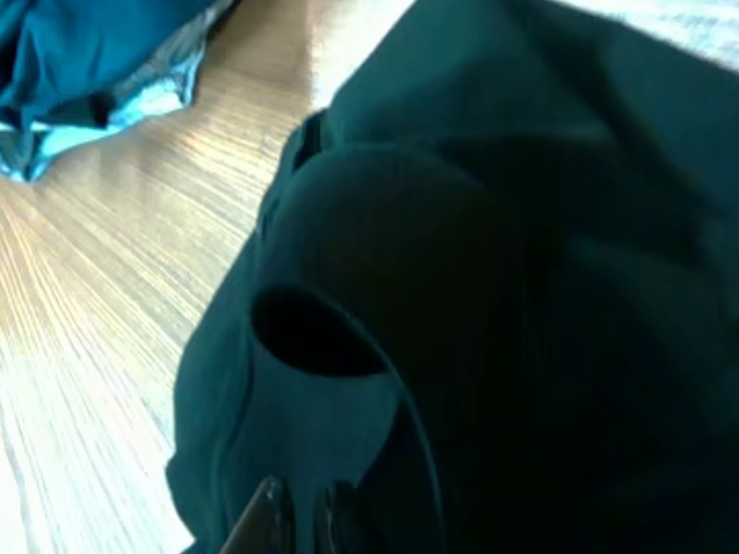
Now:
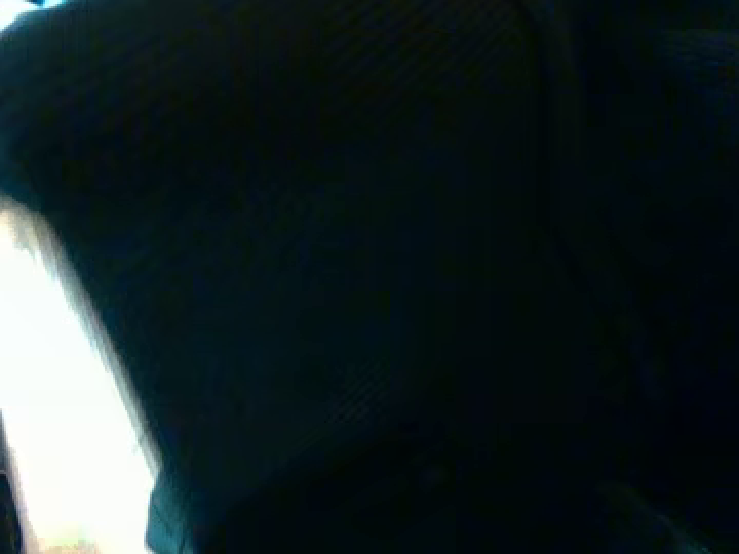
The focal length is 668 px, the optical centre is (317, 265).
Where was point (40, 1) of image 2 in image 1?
[22, 126]
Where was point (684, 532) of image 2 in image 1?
on the gripper
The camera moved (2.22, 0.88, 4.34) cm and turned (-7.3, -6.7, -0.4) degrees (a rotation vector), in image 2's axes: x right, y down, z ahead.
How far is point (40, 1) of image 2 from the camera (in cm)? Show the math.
In image 1: (22, 126)
Lens distortion: small
With the camera's turn undone = (22, 126) rotated by (7.3, 6.7, 0.4) degrees = (104, 41)
Shift in x = 104 - 40 = 64 px
Pixels from centre = 104 - 317 = -213 px
Depth = (focal length · move right - pixels from centre · move ahead) / shift = (668 · 2.22 - (-213) · 4.34) / 64 = (1482.96 - (-924.42)) / 64 = 2407.38 / 64 = 37.6 cm
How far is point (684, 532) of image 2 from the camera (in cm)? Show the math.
In image 1: it moves with the camera, so can't triangulate
Depth ≈ 7.4 cm
